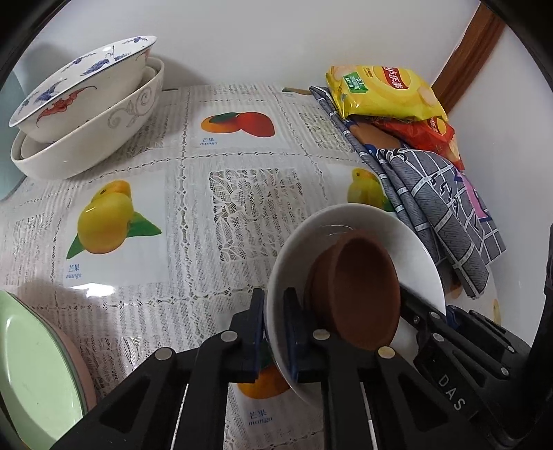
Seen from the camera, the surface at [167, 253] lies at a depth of 13.6 cm.
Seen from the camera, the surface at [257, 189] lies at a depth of 17.3 cm.
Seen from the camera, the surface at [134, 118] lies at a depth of 12.9 cm.
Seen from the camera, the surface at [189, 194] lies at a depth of 15.7 cm.
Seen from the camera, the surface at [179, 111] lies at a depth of 20.2 cm.
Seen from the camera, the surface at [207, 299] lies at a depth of 13.1 cm.
